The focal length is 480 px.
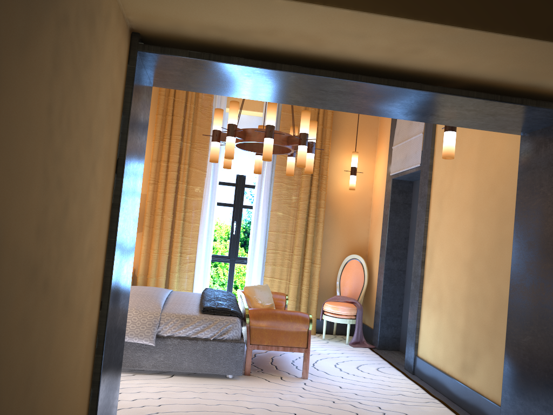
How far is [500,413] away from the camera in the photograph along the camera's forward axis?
124 inches

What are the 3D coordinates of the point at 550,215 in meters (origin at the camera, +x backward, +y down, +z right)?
(-2.87, -0.01, 1.64)

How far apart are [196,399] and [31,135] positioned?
2792mm

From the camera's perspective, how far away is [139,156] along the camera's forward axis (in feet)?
8.94

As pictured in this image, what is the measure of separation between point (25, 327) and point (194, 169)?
5.16m

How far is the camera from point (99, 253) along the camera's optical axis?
7.08 ft

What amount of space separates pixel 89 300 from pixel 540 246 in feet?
8.45

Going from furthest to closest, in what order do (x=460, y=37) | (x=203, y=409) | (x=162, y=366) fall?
(x=162, y=366) > (x=203, y=409) > (x=460, y=37)

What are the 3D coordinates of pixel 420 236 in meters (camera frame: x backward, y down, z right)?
(-5.08, 0.21, 1.53)

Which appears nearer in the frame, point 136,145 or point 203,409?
point 136,145

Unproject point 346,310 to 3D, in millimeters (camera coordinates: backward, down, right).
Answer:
(-6062, 1175, 885)

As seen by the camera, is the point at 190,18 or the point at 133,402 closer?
the point at 190,18

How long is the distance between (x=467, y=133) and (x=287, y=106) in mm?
2860

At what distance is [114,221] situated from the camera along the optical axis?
7.59 ft

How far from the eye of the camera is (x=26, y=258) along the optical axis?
1.32 m

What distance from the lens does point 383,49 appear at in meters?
2.28

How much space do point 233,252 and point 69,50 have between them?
5.44 m

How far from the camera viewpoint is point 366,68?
2.54 meters

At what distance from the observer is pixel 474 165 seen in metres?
4.22

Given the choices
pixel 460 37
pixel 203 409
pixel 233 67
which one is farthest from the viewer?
pixel 203 409

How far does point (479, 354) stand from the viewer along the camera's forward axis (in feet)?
12.6

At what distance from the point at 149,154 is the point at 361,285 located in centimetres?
338

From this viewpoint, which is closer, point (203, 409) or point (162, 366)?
point (203, 409)
